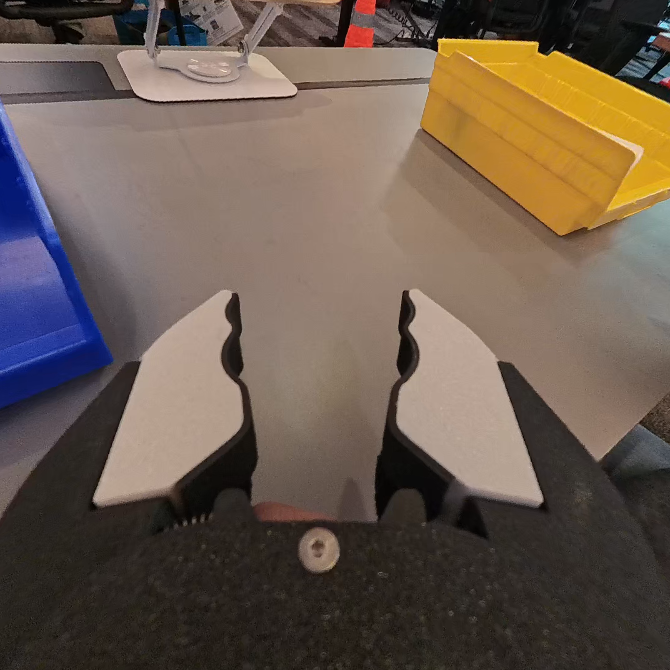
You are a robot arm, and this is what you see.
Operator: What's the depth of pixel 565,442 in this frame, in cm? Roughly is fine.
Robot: 7cm or so.
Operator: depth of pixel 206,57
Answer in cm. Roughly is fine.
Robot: I'd estimate 48cm.
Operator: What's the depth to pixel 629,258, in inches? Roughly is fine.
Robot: The camera is 15in from pixel 629,258.
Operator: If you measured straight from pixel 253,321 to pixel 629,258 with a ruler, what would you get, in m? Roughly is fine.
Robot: Approximately 0.43m.
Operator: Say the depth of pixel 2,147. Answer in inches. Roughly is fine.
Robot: About 11in.
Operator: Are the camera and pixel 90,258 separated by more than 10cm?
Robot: yep
